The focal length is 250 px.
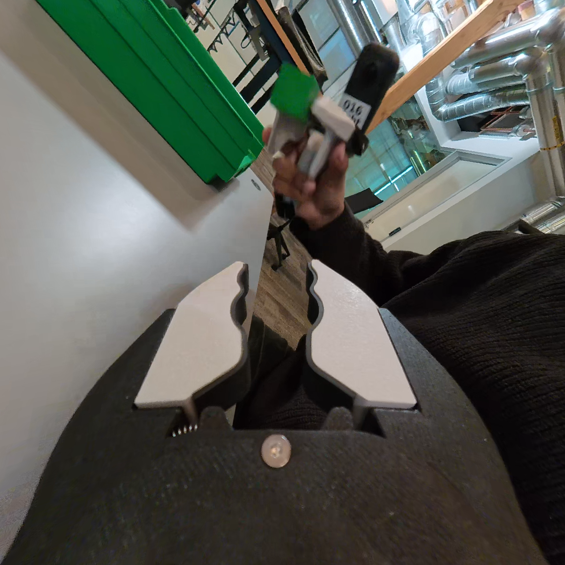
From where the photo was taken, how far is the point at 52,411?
10.8 centimetres

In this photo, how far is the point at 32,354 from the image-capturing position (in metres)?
0.113

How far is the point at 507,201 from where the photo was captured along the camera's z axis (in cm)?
271.3

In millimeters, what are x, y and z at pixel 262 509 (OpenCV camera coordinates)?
(-4, 39, 42)

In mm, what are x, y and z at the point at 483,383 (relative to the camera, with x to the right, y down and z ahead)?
(163, 82, 201)

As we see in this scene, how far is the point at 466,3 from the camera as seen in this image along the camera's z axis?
8.888 feet

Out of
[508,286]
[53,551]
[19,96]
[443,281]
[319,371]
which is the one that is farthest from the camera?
[443,281]

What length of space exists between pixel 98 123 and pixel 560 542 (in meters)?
0.469

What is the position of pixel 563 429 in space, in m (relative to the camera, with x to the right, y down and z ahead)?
(0.180, 0.094, 0.160)

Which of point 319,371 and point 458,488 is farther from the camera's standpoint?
point 319,371

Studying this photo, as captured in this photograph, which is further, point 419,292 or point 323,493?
point 419,292

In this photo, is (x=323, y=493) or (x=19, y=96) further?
(x=19, y=96)

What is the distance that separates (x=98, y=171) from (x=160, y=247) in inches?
3.21

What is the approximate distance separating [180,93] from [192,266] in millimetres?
240

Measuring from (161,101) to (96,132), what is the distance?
4.92 inches

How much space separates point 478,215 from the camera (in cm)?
280.2

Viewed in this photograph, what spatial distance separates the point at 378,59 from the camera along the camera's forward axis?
0.262 m

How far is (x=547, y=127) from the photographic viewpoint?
2.109 m

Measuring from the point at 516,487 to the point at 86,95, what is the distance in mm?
493

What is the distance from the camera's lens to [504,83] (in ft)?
7.669

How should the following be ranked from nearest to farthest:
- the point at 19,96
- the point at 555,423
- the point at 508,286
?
the point at 555,423 < the point at 19,96 < the point at 508,286

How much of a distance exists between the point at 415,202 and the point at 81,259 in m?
4.076

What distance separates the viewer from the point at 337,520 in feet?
0.135
